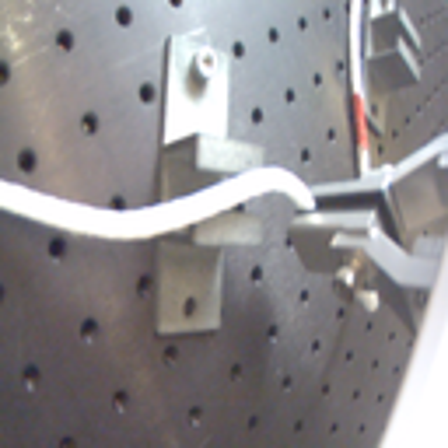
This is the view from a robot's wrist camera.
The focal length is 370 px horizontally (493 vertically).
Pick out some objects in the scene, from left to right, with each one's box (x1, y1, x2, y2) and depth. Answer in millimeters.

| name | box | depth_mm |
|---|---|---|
| metal bracket | [154, 35, 262, 336] | 114 |
| metal screw | [192, 46, 217, 80] | 142 |
| metal bracket | [364, 0, 424, 133] | 211 |

